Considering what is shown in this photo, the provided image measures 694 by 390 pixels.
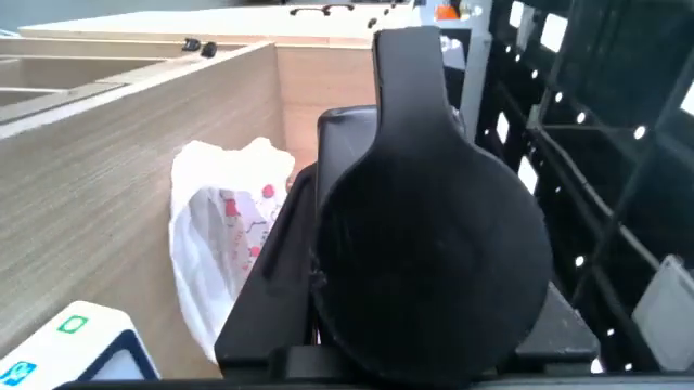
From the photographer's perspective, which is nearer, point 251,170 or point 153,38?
point 251,170

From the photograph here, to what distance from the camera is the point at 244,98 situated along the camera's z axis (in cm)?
60.9

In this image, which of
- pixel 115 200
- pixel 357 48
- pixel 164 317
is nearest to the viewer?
pixel 115 200

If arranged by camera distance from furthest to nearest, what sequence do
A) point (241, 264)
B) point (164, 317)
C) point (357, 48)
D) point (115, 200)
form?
1. point (357, 48)
2. point (241, 264)
3. point (164, 317)
4. point (115, 200)

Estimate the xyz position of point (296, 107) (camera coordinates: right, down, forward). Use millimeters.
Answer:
(-108, -190, 786)

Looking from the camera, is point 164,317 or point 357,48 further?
point 357,48

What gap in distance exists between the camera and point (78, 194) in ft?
1.016

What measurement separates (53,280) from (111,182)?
0.099m

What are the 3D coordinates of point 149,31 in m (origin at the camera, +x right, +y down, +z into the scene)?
(-0.441, -0.364, 0.791)

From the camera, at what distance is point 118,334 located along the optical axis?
299 millimetres

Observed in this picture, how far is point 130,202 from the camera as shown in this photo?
1.226ft

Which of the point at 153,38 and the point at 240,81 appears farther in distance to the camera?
the point at 153,38

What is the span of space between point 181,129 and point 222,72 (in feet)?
0.433

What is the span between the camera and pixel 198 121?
1.574 feet

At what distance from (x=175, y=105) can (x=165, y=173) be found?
8.4cm

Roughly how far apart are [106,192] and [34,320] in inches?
4.73

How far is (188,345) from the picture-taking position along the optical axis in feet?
1.703

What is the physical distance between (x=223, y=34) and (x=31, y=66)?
45.0 cm

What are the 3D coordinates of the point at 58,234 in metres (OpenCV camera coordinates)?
(-0.241, 0.035, 0.295)

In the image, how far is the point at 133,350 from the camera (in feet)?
1.042

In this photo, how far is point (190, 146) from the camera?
451 millimetres

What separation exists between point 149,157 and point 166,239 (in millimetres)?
108

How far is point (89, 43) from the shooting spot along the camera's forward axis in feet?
2.609
